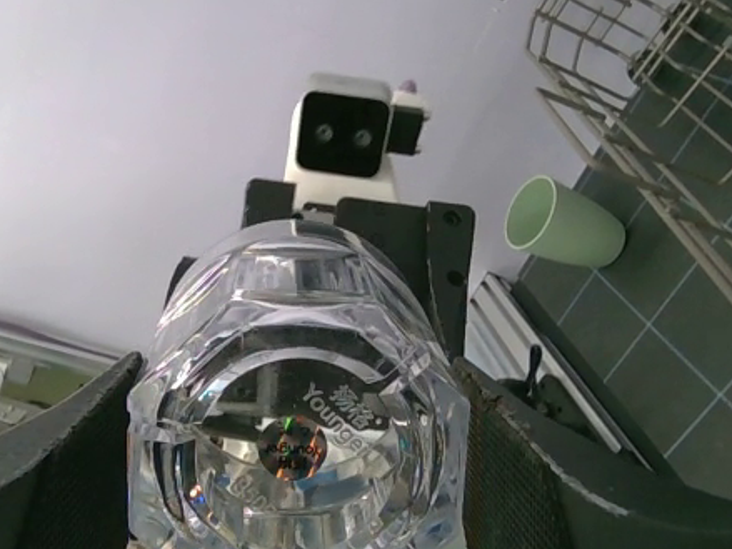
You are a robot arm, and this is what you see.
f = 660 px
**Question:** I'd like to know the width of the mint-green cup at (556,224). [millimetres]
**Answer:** Looks like 68 millimetres.

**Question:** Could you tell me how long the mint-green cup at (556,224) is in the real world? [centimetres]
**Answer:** Approximately 12.1 centimetres.

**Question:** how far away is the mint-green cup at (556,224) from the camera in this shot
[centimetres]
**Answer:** Depth: 63.2 centimetres.

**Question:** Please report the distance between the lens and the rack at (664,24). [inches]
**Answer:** 26.9 inches, roughly.

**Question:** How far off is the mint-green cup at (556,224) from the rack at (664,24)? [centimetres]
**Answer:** About 26.2 centimetres.

